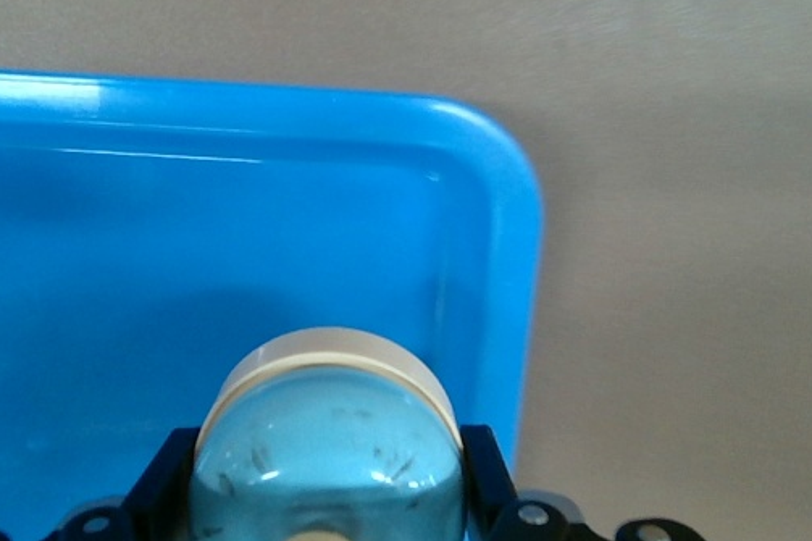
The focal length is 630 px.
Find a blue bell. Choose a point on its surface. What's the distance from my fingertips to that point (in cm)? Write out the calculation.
Where the fingertips would meet: at (330, 451), depth: about 16.4 cm
Blue bell: at (328, 464), depth: about 11.6 cm
Forward = object depth - fingertip depth = 11.6 - 16.4 = -4.8 cm
Right of the fingertips: about 0.3 cm
Down from the fingertips: about -1.5 cm
Distance = sqrt(forward^2 + right^2 + down^2) = sqrt((-4.8)^2 + 0.3^2 + (-1.5)^2) = 5.0 cm
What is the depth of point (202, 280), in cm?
21.5
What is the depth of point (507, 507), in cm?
11.4
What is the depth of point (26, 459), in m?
0.229
